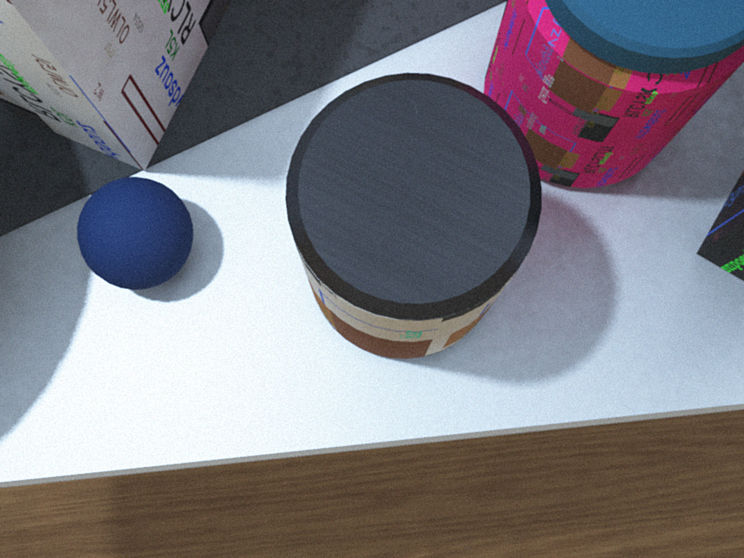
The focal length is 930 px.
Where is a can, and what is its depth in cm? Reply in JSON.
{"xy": [411, 211], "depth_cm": 26.3}
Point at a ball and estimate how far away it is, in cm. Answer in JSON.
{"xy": [135, 233], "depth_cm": 33.2}
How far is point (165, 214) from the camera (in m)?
0.338
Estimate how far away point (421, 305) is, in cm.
25.8
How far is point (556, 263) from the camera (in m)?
0.372
